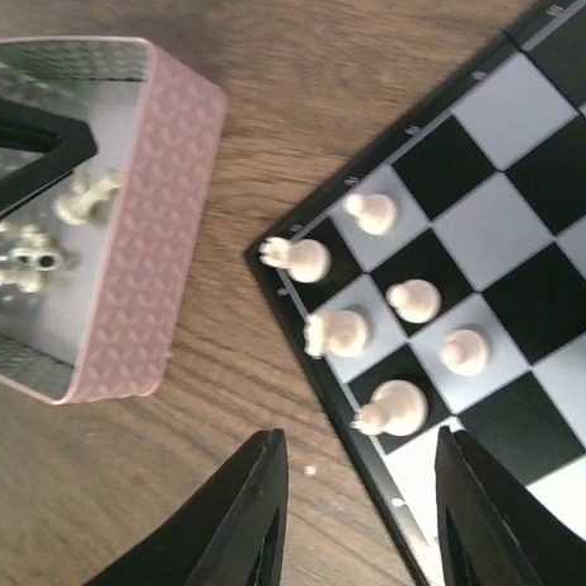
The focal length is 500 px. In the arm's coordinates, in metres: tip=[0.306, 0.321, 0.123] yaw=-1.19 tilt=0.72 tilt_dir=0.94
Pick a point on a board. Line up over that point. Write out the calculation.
Board: pixel (573, 184)
Spot straight below the gripper: (467, 415)
Gap right in the picture ≈ 0.040 m
Gap up in the picture ≈ 0.078 m
Picture right, in the arm's axes = (cos(yaw), sin(yaw)) = (cos(-1.19), sin(-1.19)) = (0.372, -0.928)
Picture up, in the arm's axes = (-sin(yaw), cos(yaw)) = (0.928, 0.372)
Move = gap right × picture right + gap up × picture up = 0.040 × (0.372, -0.928) + 0.078 × (0.928, 0.372) = (0.087, -0.008) m
Target = tip + move = (0.306, 0.321) + (0.087, -0.008) = (0.393, 0.313) m
Length of the move = √(0.087² + (-0.008)²) = 0.087 m
Lined up before the move (within 0.02 m)? 0.087 ≥ 0.02, so no
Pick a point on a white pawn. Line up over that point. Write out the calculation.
White pawn: pixel (465, 351)
Spot straight below the gripper: (467, 415)
Gap right in the picture ≈ 0.002 m
Gap up in the picture ≈ 0.022 m
Picture right, in the arm's axes = (cos(yaw), sin(yaw)) = (cos(-1.19), sin(-1.19)) = (0.372, -0.928)
Picture up, in the arm's axes = (-sin(yaw), cos(yaw)) = (0.928, 0.372)
Move = gap right × picture right + gap up × picture up = 0.002 × (0.372, -0.928) + 0.022 × (0.928, 0.372) = (0.021, 0.006) m
Target = tip + move = (0.306, 0.321) + (0.021, 0.006) = (0.327, 0.327) m
Length of the move = √(0.021² + 0.006²) = 0.022 m
Lined up before the move (within 0.02 m)? 0.022 ≥ 0.02, so no
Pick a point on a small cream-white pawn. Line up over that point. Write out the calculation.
Small cream-white pawn: pixel (415, 300)
Spot straight below the gripper: (467, 415)
Gap right in the picture ≈ -0.014 m
Gap up in the picture ≈ 0.039 m
Picture right, in the arm's axes = (cos(yaw), sin(yaw)) = (cos(-1.19), sin(-1.19)) = (0.372, -0.928)
Picture up, in the arm's axes = (-sin(yaw), cos(yaw)) = (0.928, 0.372)
Move = gap right × picture right + gap up × picture up = -0.014 × (0.372, -0.928) + 0.039 × (0.928, 0.372) = (0.031, 0.028) m
Target = tip + move = (0.306, 0.321) + (0.031, 0.028) = (0.337, 0.349) m
Length of the move = √(0.031² + 0.028²) = 0.042 m
Lined up before the move (within 0.02 m)? 0.042 ≥ 0.02, so no
